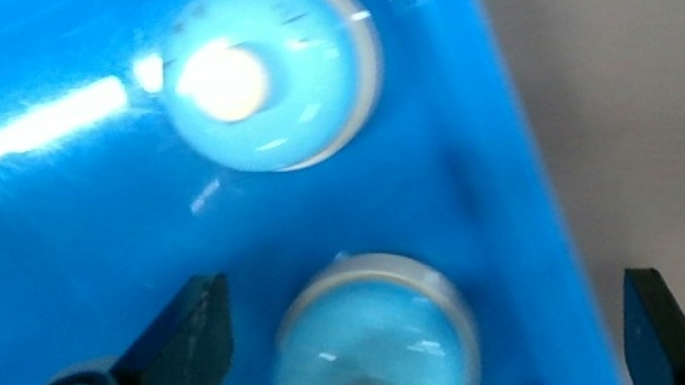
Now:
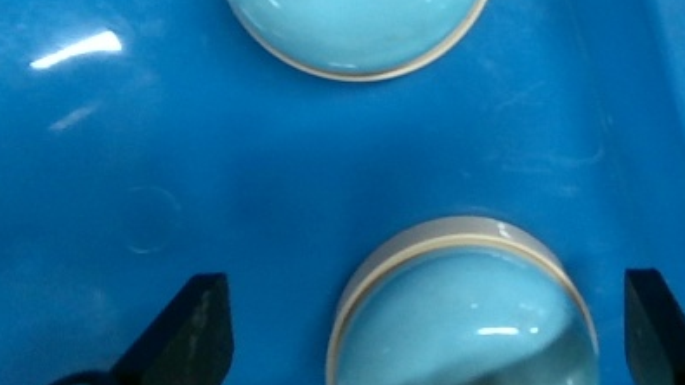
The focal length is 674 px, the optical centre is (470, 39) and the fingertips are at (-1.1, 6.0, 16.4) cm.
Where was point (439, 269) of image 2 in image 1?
[341, 298]
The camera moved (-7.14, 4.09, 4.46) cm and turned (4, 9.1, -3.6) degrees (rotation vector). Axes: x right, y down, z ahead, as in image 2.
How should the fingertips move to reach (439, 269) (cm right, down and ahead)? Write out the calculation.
In image 1: (341, 298)
Lens distortion: small
Corrected for the turn = (341, 298) rotated by (-4, -9.1, 3.6) degrees = (200, 355)
Shift in x = 200 - 439 = -239 px
Pixels from centre = 200 - 470 = -270 px
Depth = (focal length * move right - pixels from centre * move ahead) / shift = (674 * (-7.14) - (-270) * 4.46) / (-239) = (-4812.36 - (-1204.2)) / (-239) = -3608.16 / (-239) = 15.1 cm
Right of the camera = (x - centre x) * depth / focal length = (439 - 470) * 15.1 / 674 = -0.7 cm
Down from the camera = (y - centre y) * depth / focal length = (269 - 39) * 15.1 / 674 = 5.2 cm
From the fingertips = (right, down, depth) - fingertips = (-0.7, 5.2, 15.1) - (-1.1, 6.0, 16.4) = (0.4, -0.8, -1.3) cm
Would closing now pinch that exact spot? yes
